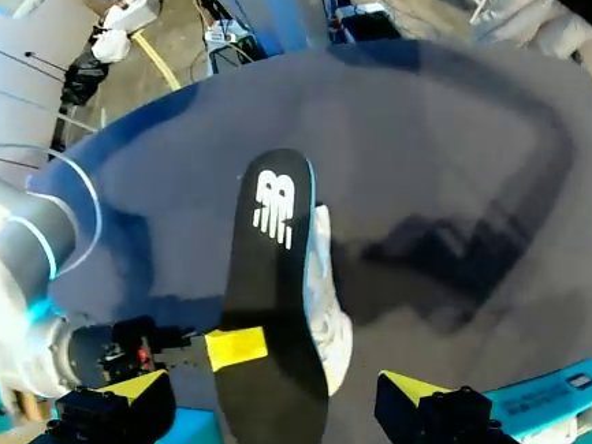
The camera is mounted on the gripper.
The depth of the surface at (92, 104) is 168.3 cm.
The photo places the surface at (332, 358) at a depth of 33.5 cm.
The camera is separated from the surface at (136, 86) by 158.4 cm.
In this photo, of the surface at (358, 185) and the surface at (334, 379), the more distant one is the surface at (358, 185).
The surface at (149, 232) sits 49.7 cm from the camera.
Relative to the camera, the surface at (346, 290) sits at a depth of 41.5 cm.
